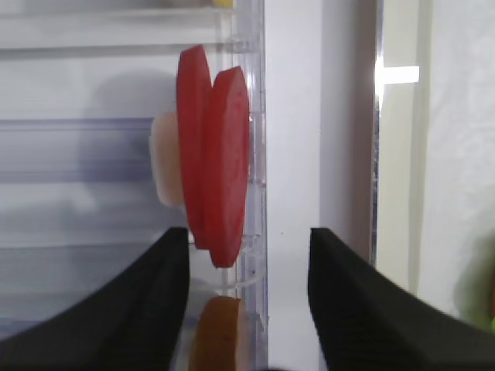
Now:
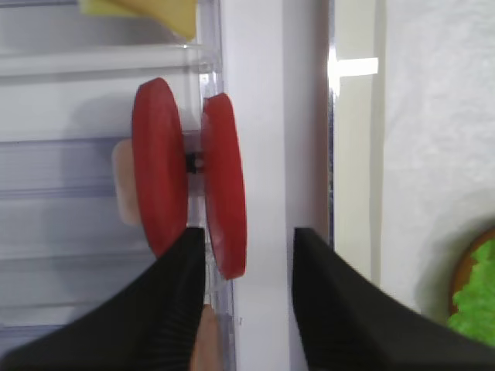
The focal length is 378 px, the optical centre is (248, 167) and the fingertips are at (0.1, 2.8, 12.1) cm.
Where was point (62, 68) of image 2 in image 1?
[84, 42]
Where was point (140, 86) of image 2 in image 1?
[182, 53]
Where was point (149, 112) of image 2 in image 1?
[196, 79]
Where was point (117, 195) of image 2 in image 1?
[153, 173]
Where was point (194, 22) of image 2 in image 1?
out of view
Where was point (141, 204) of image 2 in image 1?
[184, 182]
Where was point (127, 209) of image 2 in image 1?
[165, 189]
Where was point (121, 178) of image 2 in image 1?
[159, 153]
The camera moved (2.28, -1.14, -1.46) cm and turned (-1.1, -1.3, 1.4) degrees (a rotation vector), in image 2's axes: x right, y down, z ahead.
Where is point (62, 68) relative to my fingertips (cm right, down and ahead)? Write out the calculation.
In image 1: (84, 42)
Lens distortion: small
Corrected for the turn = (84, 42) rotated by (1.1, 1.3, -1.4) degrees = (90, 39)
Disparity in y = 39 - 68 = -29 px
Pixels from centre = 39 - 167 = -128 px
Depth = (focal length * move down - pixels from centre * move ahead) / disparity = (378 * (-1.14) - (-128) * (-1.46)) / (-29) = (-430.92 - 186.88) / (-29) = -617.8 / (-29) = 21.3 cm
Right of the camera = (x - centre x) * depth / focal length = (62 - 248) * 21.3 / 378 = -10.5 cm
Down from the camera = (y - centre y) * depth / focal length = (68 - 167) * 21.3 / 378 = -5.6 cm
Offset = (right, down, depth) - fingertips = (-10.5, -5.6, 21.3) - (0.1, 2.8, 12.1) = (-10.6, -8.4, 9.2) cm
Between the fingers? no
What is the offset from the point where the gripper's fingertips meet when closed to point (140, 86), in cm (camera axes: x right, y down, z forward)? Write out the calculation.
In image 1: (182, 53)
Lens distortion: small
Corrected for the turn = (182, 53) rotated by (1.1, 1.3, -1.4) degrees = (188, 47)
Disparity in x = 188 - 140 = 48 px
Pixels from centre = 188 - 248 = -60 px
Depth = (focal length * move right - pixels from centre * move ahead) / disparity = (378 * 2.28 - (-60) * (-1.46)) / 48 = (861.84 - 87.6) / 48 = 774.24 / 48 = 16.1 cm
Right of the camera = (x - centre x) * depth / focal length = (140 - 248) * 16.1 / 378 = -4.6 cm
Down from the camera = (y - centre y) * depth / focal length = (86 - 167) * 16.1 / 378 = -3.5 cm
Offset = (right, down, depth) - fingertips = (-4.6, -3.5, 16.1) - (0.1, 2.8, 12.1) = (-4.7, -6.3, 4.0) cm
Between the fingers? no
